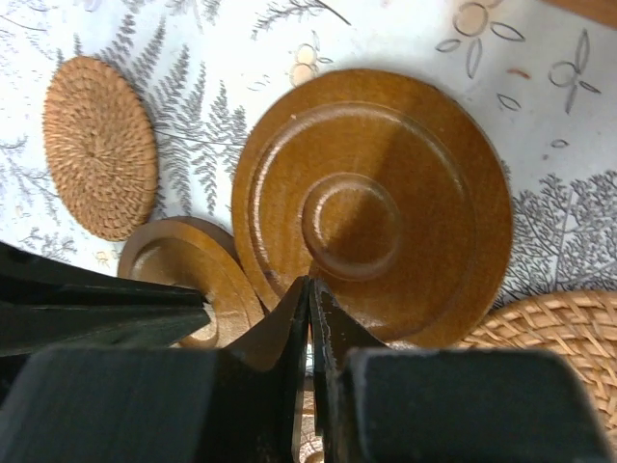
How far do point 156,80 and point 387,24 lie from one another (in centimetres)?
11.4

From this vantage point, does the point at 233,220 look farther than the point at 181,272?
No

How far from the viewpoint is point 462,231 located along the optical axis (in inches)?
4.72

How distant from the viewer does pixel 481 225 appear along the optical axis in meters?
0.117

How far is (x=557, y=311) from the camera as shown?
117 millimetres

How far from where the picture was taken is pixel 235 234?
0.167 m

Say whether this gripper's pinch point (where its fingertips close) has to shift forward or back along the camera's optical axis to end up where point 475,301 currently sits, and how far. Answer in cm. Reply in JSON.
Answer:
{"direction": "back", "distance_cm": 2.6}

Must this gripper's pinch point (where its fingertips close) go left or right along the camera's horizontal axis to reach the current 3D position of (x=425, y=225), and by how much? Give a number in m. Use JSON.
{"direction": "right", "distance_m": 0.039}

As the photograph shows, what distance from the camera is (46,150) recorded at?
0.750ft

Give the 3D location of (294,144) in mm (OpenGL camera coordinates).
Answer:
(-7, 35, -142)

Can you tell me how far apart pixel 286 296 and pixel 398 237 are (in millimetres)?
45

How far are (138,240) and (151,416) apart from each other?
0.624ft

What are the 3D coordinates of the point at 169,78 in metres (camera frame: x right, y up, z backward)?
(-0.067, 0.074, -0.177)

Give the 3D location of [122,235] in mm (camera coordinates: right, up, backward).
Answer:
(-109, 0, -216)

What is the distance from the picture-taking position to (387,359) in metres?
0.033

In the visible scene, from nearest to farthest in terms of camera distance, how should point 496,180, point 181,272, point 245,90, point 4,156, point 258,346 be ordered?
1. point 258,346
2. point 496,180
3. point 245,90
4. point 181,272
5. point 4,156

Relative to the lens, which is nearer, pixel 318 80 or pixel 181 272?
pixel 318 80

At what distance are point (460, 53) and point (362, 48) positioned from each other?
33 mm

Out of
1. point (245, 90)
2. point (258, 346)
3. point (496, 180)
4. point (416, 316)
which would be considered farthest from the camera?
point (245, 90)

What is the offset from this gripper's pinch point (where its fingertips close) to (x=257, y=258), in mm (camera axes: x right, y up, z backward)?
(-23, 9, -15)

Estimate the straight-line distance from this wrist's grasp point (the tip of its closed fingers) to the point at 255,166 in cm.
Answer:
5.2

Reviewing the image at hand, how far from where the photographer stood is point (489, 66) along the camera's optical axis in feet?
0.376

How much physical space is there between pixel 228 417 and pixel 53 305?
14.8 centimetres

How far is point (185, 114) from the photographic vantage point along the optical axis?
17.7 cm

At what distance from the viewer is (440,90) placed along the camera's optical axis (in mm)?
123

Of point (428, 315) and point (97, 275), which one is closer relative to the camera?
point (428, 315)

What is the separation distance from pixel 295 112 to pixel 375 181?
0.039 metres
